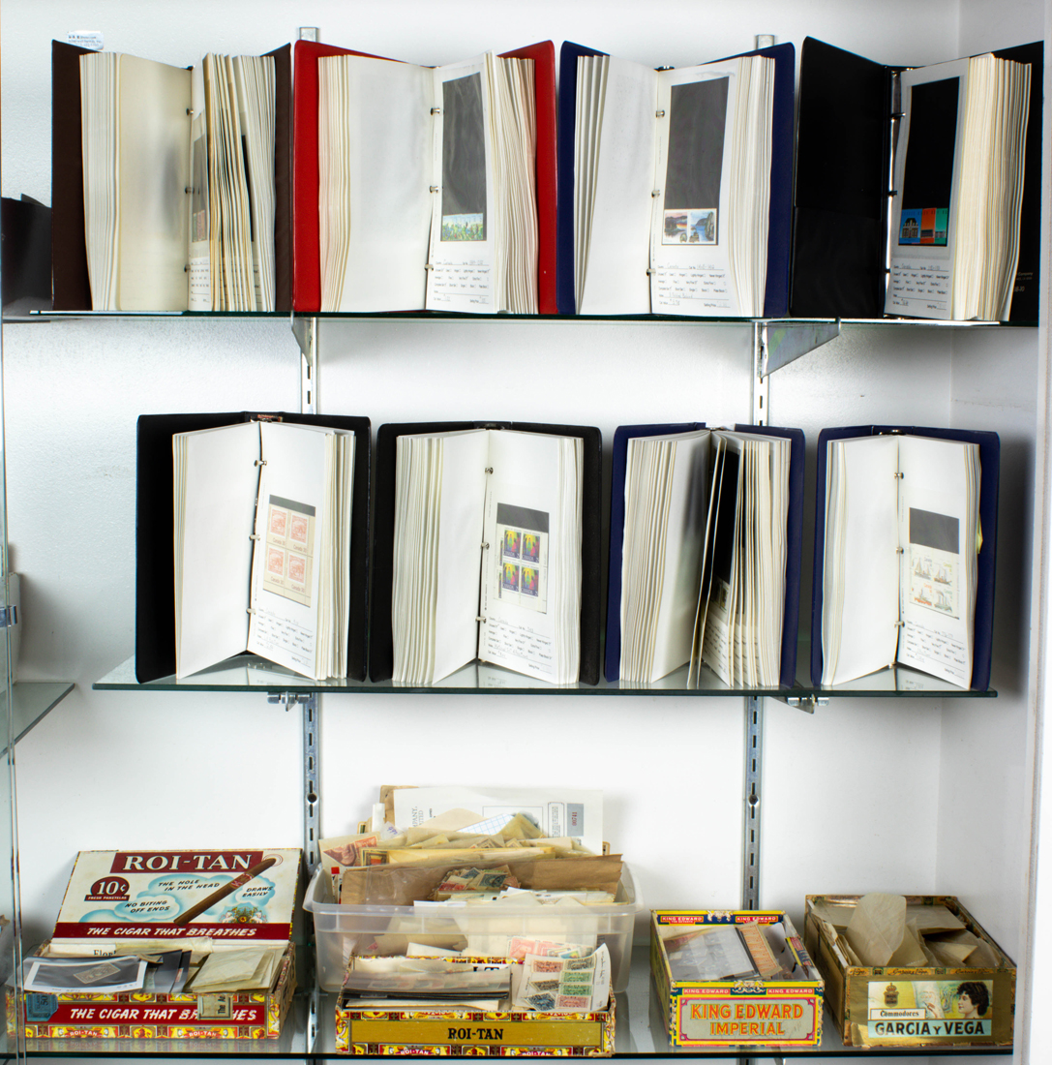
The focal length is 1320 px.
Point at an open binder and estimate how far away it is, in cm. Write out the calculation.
Position in the image: (868, 184)
Edges: (870, 61), (883, 315)
Size in the image = sqrt((883 - 870)**2 + (315 - 61)**2) = 254 px
Real size ~ 21.5 cm
Distance = focal length * real size / size in the image = 1320 * 21.5 / 254 = 111.7 cm
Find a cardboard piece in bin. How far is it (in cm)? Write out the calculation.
Position in the image: (432, 876)
Edges: (342, 887), (620, 866)
Size in the image = sqrt((620 - 342)**2 + (887 - 866)**2) = 279 px
Real size ~ 24.5 cm
Distance = focal length * real size / size in the image = 1320 * 24.5 / 279 = 115.9 cm
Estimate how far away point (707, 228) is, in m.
1.110
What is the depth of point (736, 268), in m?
1.109
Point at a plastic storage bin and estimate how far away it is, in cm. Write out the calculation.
Position in the image: (466, 923)
Edges: (316, 928), (633, 926)
Size in the image = sqrt((633 - 316)**2 + (928 - 926)**2) = 317 px
Real size ~ 27.6 cm
Distance = focal length * real size / size in the image = 1320 * 27.6 / 317 = 114.9 cm
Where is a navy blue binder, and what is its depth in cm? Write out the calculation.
Position in the image: (777, 177)
Edges: (558, 177), (790, 179)
Size in the image = sqrt((790 - 558)**2 + (179 - 177)**2) = 232 px
Real size ~ 19.3 cm
Distance = focal length * real size / size in the image = 1320 * 19.3 / 232 = 109.8 cm
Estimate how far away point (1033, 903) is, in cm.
110.1
